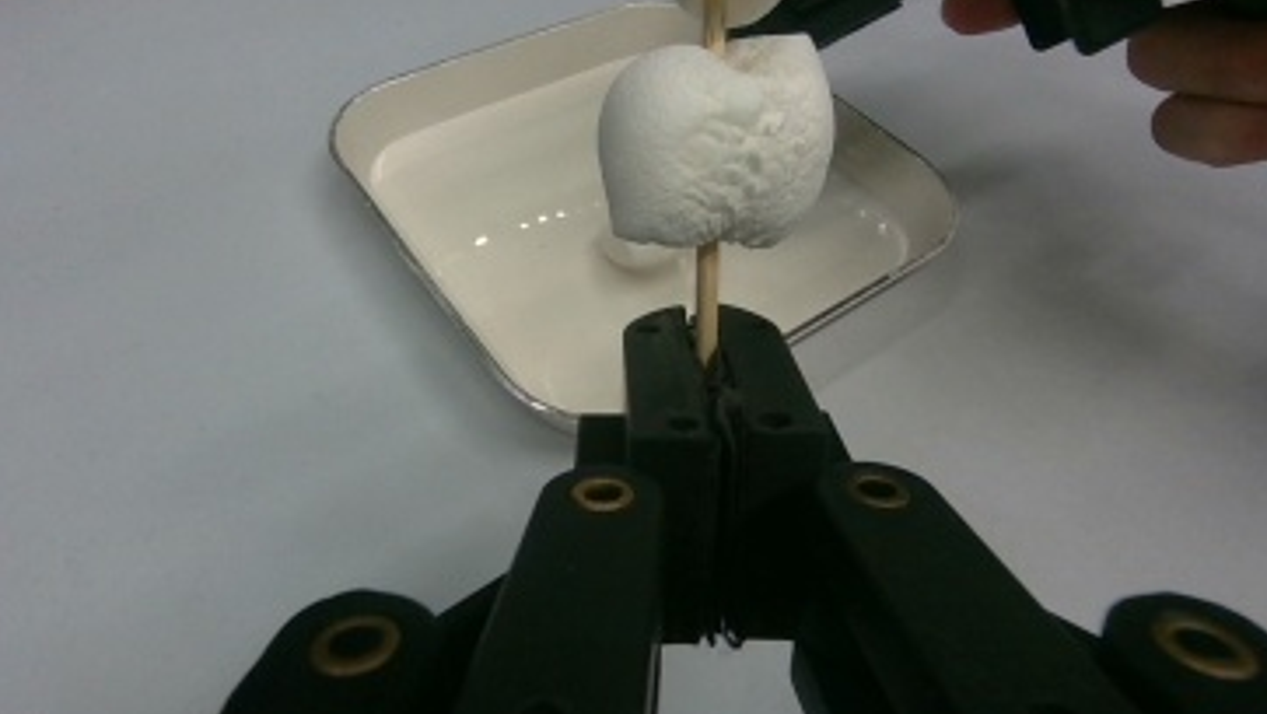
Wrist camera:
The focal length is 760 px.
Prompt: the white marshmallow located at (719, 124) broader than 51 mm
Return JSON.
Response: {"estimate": false}

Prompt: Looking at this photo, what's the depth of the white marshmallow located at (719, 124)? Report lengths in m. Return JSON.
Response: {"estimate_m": 0.099}

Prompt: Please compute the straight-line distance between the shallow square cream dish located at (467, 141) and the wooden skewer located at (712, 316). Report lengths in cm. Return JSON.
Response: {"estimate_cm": 18.0}

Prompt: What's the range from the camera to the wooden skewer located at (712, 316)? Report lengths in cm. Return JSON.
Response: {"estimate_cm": 10.1}

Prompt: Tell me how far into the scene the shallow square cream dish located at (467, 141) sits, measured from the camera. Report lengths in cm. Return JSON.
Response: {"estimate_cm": 25.6}

